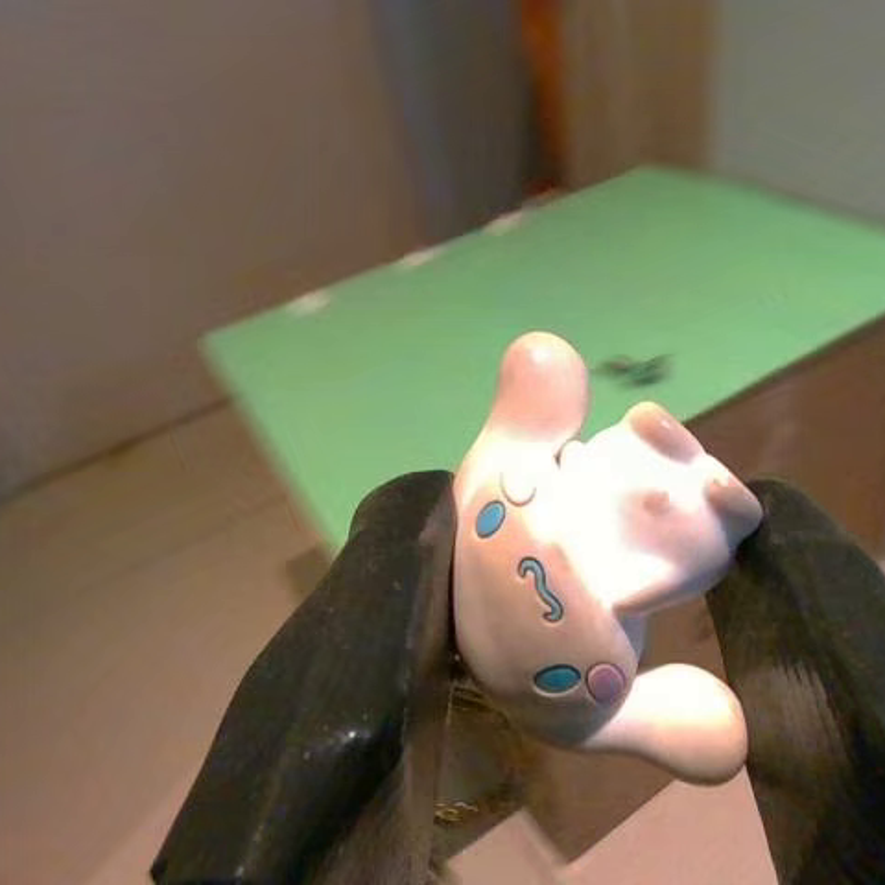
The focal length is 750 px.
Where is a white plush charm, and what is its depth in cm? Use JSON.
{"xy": [605, 530], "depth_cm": 7.9}
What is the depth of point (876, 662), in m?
0.062
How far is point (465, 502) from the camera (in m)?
0.084
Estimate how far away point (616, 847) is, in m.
0.749
